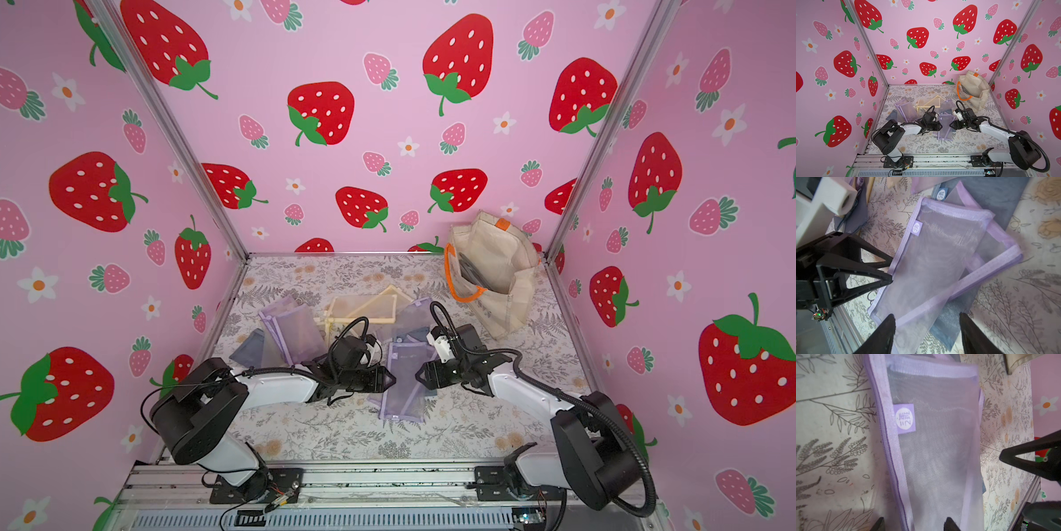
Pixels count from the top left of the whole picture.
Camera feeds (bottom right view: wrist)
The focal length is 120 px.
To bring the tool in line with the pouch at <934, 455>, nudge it right.
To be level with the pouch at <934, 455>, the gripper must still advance 4.2 cm.
